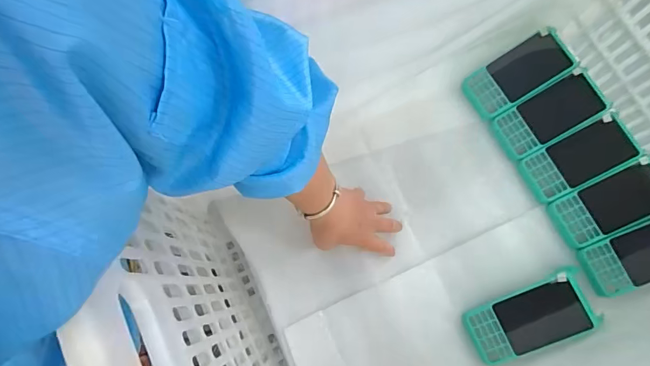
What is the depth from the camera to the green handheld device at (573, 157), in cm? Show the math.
Opposite edges: (528, 186), (629, 133)
Actual size across the view ≈ 16.5 cm
Size in pixels = √((629 − 528)² + (186 − 133)²) = 114 px
Focal length ≈ 420 px
Depth = focal length × actual size / size in pixels = 420 × 16.5 / 114 = 60.8 cm
